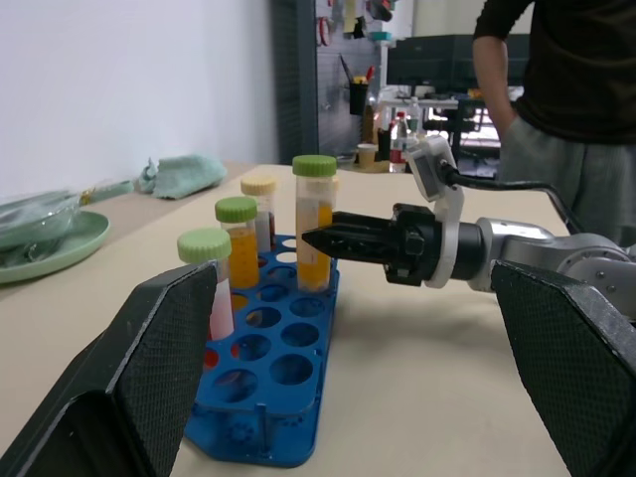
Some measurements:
Operator: At what distance from the camera does the blue rack @ (268, 397) appear (centimeters)? Answer in a sentence.
Robot: The blue rack @ (268, 397) has a depth from the camera of 22.9cm.
Operator: At what distance from the camera does the surface at (579, 387) appear (centimeters)? Answer in a sentence.
Robot: The surface at (579, 387) has a depth from the camera of 6.8cm.
Operator: At what distance from the camera does the surface at (541, 18) appear (centimeters)? Answer in a sentence.
Robot: The surface at (541, 18) has a depth from the camera of 89.2cm.
Operator: At what distance from the camera does the surface at (254, 432) appear (centimeters)? Answer in a sentence.
Robot: The surface at (254, 432) has a depth from the camera of 24.8cm.
Operator: At what distance from the camera does the surface at (216, 408) appear (centimeters)? Answer in a sentence.
Robot: The surface at (216, 408) has a depth from the camera of 22.5cm.
Operator: At what distance from the camera does the surface at (464, 240) appear (centimeters)? Answer in a sentence.
Robot: The surface at (464, 240) has a depth from the camera of 30.4cm.
Operator: Find the distance between the surface at (347, 239) and the camera. Use centimeters. Answer in a sentence.
Robot: The surface at (347, 239) appears at a camera distance of 30.2cm.
